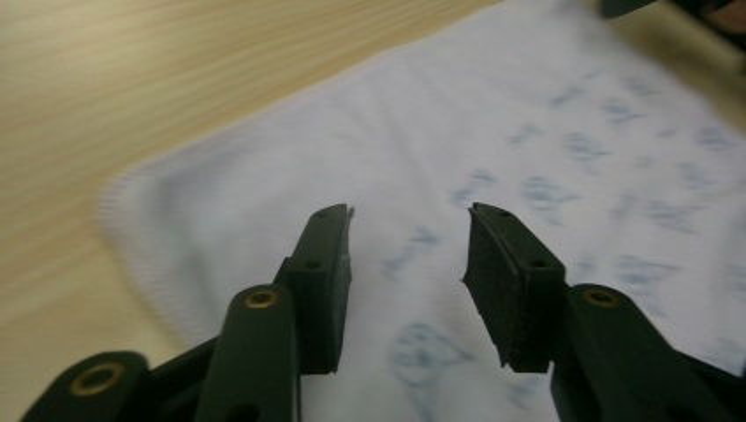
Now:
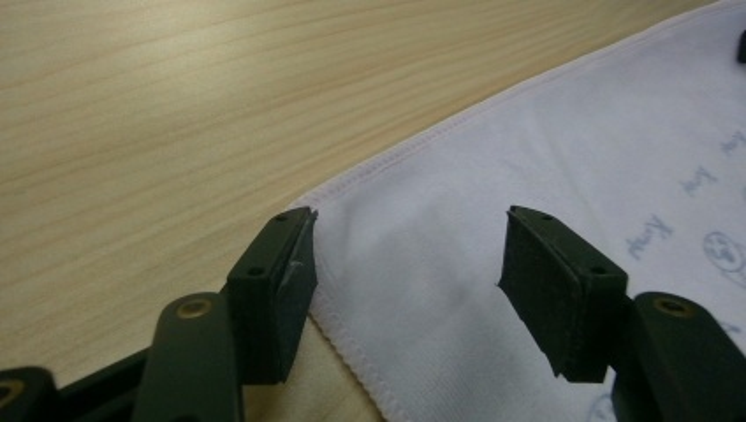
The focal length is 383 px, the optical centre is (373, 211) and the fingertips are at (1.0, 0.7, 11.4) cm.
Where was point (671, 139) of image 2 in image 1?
[507, 97]
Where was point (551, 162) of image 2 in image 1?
[384, 129]
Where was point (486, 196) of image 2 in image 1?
[316, 166]
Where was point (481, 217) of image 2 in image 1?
[310, 185]
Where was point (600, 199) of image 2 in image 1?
[432, 157]
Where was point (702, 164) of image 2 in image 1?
[530, 119]
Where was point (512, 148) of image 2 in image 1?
[343, 121]
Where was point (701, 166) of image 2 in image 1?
[528, 121]
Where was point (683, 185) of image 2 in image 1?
[510, 139]
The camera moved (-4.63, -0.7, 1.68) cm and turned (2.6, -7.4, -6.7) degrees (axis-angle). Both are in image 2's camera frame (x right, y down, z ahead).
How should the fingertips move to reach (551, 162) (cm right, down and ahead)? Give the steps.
Match in image 1: (384, 129)
Lens distortion: small
Corrected for the turn = (384, 129) rotated by (-2.6, 7.4, 6.7) degrees = (442, 151)
Shift in x = 442 - 551 = -109 px
Pixels from centre = 442 - 373 = 69 px
Depth = (focal length * move right - pixels from centre * move ahead) / shift = (383 * (-4.63) - 69 * 1.68) / (-109) = (-1773.29 - 115.92) / (-109) = -1889.21 / (-109) = 17.3 cm
Right of the camera = (x - centre x) * depth / focal length = (551 - 373) * 17.3 / 383 = 8.0 cm
Down from the camera = (y - centre y) * depth / focal length = (162 - 211) * 17.3 / 383 = -2.2 cm
Offset = (right, down, depth) - fingertips = (8.0, -2.2, 17.3) - (1.0, 0.7, 11.4) = (7.0, -2.9, 5.9) cm
If I closed now, would that point be between the fingertips? no
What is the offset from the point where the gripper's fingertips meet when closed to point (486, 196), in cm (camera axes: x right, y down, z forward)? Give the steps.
Match in image 1: (316, 166)
Lens distortion: small
Corrected for the turn = (316, 166) rotated by (-2.6, 7.4, 6.7) degrees = (370, 181)
Shift in x = 370 - 486 = -116 px
Pixels from centre = 370 - 373 = -3 px
Depth = (focal length * move right - pixels from centre * move ahead) / shift = (383 * (-4.63) - (-3) * 1.68) / (-116) = (-1773.29 - (-5.04)) / (-116) = -1768.25 / (-116) = 15.2 cm
Right of the camera = (x - centre x) * depth / focal length = (486 - 373) * 15.2 / 383 = 4.5 cm
Down from the camera = (y - centre y) * depth / focal length = (196 - 211) * 15.2 / 383 = -0.6 cm
Offset = (right, down, depth) - fingertips = (4.5, -0.6, 15.2) - (1.0, 0.7, 11.4) = (3.5, -1.3, 3.8) cm
If I closed now, would that point be between the fingertips? no
